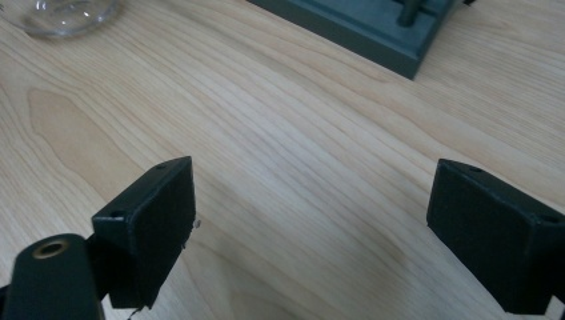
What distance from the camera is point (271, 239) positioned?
11.5cm

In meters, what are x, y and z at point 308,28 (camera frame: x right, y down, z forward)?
(0.017, -0.083, 0.183)

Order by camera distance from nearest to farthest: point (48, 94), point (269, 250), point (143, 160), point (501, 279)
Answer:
point (501, 279) < point (269, 250) < point (143, 160) < point (48, 94)

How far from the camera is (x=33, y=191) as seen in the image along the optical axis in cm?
12.6

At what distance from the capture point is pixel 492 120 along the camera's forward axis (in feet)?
0.474

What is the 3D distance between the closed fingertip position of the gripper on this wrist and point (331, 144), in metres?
0.032

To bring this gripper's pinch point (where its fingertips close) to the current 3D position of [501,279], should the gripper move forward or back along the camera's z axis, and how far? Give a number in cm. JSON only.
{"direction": "back", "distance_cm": 4.5}

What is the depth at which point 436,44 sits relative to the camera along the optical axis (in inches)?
6.91

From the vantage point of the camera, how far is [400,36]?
15.7cm

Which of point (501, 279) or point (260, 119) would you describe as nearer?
point (501, 279)

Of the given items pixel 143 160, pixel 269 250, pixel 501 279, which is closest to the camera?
pixel 501 279

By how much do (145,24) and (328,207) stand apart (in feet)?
0.550

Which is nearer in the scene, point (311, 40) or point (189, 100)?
point (189, 100)

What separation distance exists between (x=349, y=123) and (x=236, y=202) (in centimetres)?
6.7

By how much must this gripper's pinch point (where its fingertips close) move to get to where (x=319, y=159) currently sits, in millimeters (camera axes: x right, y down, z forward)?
(8, -7, 21)

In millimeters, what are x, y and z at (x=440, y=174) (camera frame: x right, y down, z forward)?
(47, 4, 86)

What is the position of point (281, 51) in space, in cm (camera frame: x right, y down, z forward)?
(0.0, -6.5, 17.3)

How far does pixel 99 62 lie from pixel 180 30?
0.171ft

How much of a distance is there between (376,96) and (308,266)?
9.5 centimetres

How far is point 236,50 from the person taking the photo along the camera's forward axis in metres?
0.174

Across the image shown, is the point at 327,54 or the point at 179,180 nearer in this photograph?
the point at 179,180

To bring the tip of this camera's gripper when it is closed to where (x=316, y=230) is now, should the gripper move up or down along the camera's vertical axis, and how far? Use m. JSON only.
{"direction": "down", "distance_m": 0.022}

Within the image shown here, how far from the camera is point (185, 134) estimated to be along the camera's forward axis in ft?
0.466

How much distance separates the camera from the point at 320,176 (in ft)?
0.424

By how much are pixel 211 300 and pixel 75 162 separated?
0.092 metres

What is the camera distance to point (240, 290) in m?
0.106

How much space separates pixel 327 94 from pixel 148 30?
124mm
